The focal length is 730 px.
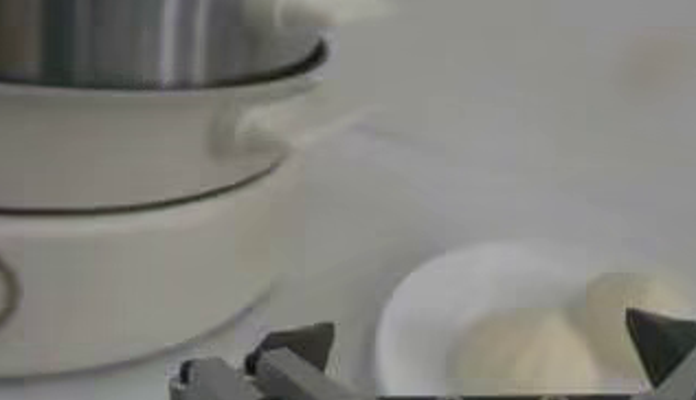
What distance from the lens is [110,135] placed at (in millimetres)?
302

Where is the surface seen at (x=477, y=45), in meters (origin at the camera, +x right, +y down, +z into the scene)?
(0.122, -0.145, 0.666)

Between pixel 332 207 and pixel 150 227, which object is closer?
pixel 150 227

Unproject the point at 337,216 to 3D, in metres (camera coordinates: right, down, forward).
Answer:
(-0.007, 0.013, 0.591)

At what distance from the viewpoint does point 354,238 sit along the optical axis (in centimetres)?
56.1

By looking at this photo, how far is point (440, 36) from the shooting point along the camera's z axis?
674 mm

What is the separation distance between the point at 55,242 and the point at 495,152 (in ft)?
1.53

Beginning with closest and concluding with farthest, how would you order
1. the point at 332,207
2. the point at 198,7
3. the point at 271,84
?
1. the point at 198,7
2. the point at 271,84
3. the point at 332,207

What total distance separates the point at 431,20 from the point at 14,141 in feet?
1.49

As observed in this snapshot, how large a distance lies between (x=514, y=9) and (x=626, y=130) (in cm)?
15.4

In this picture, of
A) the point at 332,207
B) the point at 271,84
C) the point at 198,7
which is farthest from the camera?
the point at 332,207

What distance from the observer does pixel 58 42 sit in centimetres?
27.7

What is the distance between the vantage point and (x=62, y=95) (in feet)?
0.93

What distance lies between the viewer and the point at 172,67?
299 mm

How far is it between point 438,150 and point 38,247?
18.05 inches

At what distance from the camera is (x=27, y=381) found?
1.184ft

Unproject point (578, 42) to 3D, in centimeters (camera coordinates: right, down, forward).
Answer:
(21.1, -14.4, 63.9)

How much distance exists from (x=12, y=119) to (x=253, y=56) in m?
0.10

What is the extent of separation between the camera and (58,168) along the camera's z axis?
301mm

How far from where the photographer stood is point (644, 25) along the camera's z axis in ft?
2.02

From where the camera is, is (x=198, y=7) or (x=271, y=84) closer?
(x=198, y=7)

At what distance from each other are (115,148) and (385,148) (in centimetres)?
44.1
